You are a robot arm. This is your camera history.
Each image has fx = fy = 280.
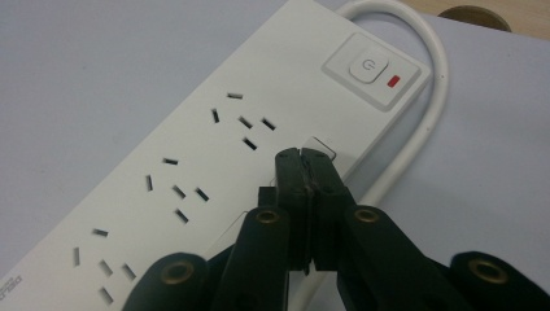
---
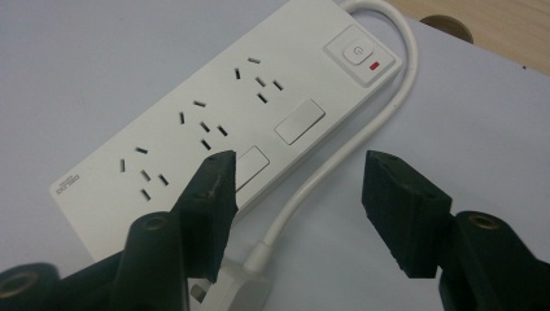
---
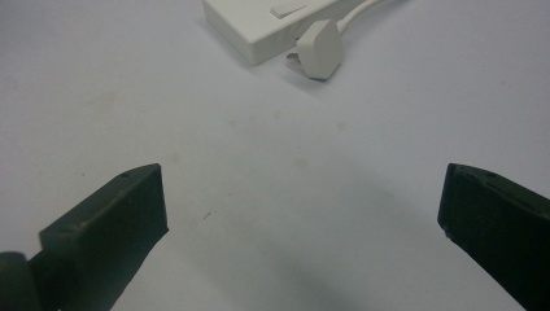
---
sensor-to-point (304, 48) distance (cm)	20
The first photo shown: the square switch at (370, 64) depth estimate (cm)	13
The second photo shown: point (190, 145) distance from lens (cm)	17
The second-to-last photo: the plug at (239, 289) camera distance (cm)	13
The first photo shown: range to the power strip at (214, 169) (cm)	13
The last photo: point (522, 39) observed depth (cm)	24
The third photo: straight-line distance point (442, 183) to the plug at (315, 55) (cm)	12
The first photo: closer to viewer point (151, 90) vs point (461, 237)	point (461, 237)
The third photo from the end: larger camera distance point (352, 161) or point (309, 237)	point (352, 161)
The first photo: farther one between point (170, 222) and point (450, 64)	point (450, 64)
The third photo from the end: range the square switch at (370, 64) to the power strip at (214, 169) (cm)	9
